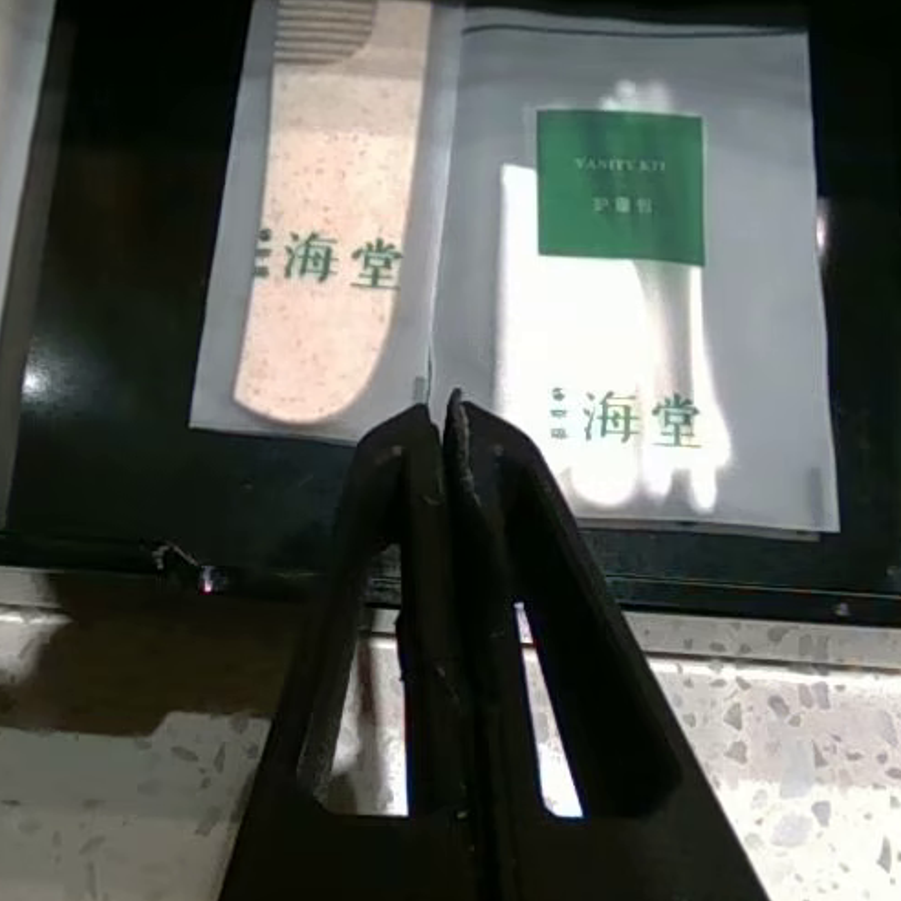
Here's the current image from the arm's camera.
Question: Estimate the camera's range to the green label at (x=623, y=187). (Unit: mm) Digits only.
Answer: 226

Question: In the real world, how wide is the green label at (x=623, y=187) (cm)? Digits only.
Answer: 3.2

